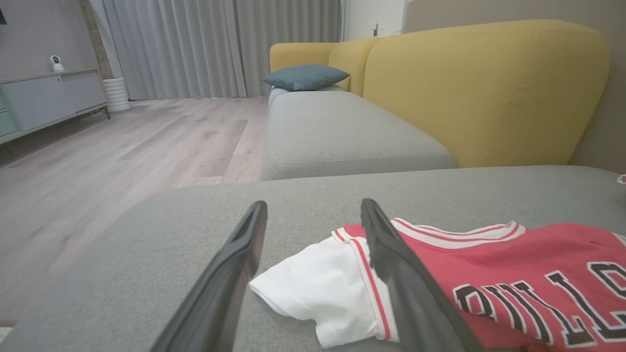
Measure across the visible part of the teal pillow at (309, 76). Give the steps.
Actual span ~ 64.8 cm
Opposite edges: (262, 79), (348, 75)
Span in the image = sqrt((348 - 262)**2 + (79 - 75)**2) = 86 px
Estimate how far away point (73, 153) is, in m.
1.59
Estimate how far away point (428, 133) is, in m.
0.87
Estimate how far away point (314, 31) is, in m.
3.29
